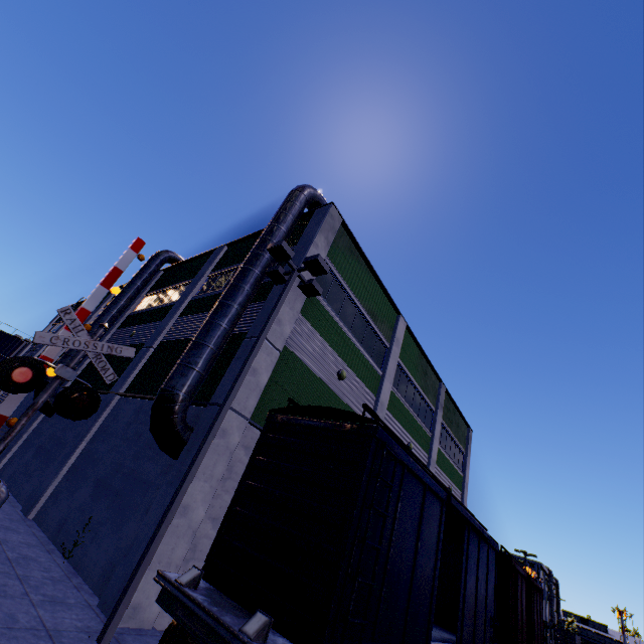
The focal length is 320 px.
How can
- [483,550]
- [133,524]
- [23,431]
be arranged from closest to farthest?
1. [133,524]
2. [483,550]
3. [23,431]

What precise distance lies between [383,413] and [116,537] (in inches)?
465

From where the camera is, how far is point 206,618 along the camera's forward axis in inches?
181

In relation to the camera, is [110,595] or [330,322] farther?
[330,322]

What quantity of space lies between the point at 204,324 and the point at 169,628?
7.28 meters

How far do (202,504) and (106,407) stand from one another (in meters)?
8.32

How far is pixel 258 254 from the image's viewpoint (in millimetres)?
12195

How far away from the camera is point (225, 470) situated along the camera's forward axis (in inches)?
367

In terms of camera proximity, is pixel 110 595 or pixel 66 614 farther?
pixel 110 595

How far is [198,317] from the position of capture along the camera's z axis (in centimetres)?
1516

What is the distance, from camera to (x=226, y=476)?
9320 mm

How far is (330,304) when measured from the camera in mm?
14328

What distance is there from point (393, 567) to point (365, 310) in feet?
38.0

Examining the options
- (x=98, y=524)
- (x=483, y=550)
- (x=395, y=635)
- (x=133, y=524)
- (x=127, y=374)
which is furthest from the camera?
(x=127, y=374)

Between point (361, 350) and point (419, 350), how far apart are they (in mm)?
7366

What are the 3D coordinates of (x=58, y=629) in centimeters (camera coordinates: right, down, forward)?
(-476, 556, 582)

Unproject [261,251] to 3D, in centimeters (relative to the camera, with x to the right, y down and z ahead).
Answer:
(-232, -271, 1230)

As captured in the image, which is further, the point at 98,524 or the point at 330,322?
the point at 330,322

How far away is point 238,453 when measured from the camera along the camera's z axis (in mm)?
9711

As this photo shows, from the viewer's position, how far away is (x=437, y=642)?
7.93 m

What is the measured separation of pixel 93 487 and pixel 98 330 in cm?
671

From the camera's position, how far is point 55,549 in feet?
31.6

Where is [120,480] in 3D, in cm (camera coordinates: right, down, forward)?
(-641, 503, 1023)
